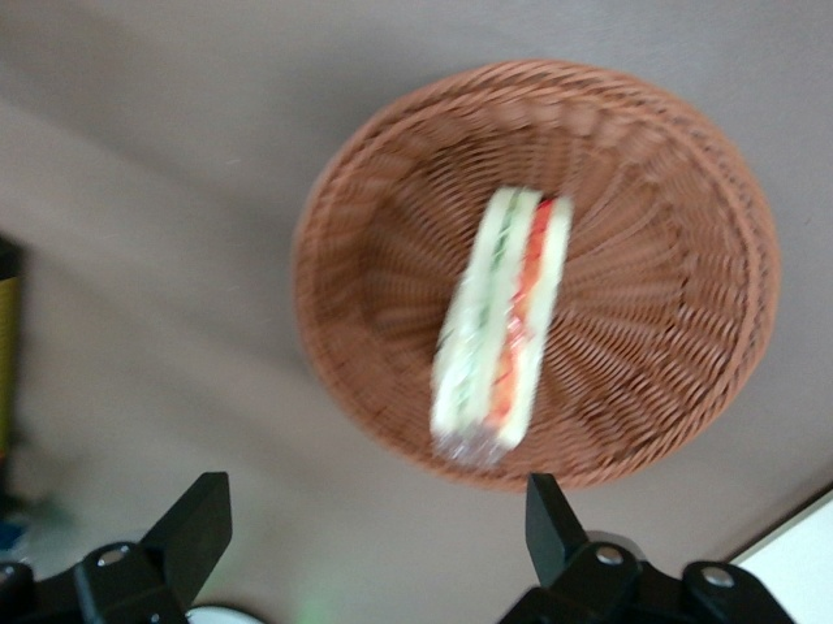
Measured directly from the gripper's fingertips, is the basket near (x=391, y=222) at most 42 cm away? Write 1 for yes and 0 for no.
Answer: 1
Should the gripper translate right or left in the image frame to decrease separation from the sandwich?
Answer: right
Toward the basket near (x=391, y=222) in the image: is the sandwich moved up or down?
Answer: up
